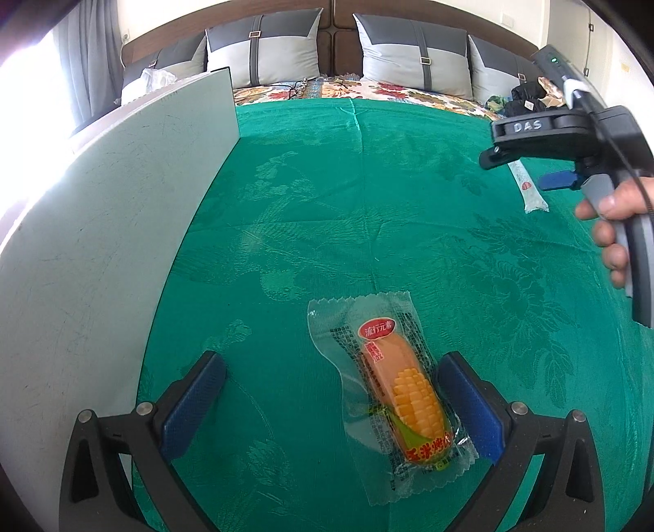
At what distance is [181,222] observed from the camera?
154 millimetres

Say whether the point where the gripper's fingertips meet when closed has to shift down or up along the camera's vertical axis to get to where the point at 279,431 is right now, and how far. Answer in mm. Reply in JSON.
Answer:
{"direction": "down", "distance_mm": 29}

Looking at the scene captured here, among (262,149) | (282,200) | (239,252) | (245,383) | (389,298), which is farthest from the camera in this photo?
(262,149)

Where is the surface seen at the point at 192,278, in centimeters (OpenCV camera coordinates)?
(-8.4, -0.1, 13.7)

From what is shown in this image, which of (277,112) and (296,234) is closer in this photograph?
(296,234)

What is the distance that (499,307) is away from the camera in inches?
4.93

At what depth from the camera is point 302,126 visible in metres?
0.277

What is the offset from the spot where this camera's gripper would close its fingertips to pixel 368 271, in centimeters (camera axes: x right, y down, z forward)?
(2.2, -4.0, 1.0)

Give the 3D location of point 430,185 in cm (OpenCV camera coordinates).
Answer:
(8.7, -8.3, 19.6)

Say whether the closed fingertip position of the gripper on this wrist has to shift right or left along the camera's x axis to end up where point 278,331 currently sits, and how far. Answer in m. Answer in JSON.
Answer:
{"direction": "left", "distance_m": 0.025}

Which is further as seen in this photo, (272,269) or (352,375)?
(272,269)

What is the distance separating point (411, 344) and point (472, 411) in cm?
4.1

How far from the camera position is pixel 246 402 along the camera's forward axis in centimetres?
9.8

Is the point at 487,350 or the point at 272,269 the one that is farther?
the point at 272,269

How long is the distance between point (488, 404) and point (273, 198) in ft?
0.606

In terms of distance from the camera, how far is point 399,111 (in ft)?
1.107

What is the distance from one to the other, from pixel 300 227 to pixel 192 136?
0.119 meters

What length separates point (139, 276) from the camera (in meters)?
0.108

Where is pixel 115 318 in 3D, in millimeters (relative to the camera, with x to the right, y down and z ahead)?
(-103, 18, 87)

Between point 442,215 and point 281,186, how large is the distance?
0.423ft

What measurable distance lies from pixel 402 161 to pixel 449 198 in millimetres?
66

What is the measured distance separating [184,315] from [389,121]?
0.342 meters

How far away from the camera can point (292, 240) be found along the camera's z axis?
0.155m

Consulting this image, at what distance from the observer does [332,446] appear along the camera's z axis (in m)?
0.088

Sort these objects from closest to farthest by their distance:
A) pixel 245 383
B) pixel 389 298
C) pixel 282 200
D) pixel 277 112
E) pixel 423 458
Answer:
1. pixel 423 458
2. pixel 245 383
3. pixel 389 298
4. pixel 282 200
5. pixel 277 112

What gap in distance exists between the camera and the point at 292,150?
0.232 m

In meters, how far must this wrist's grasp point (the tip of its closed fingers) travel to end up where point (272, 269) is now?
0.054
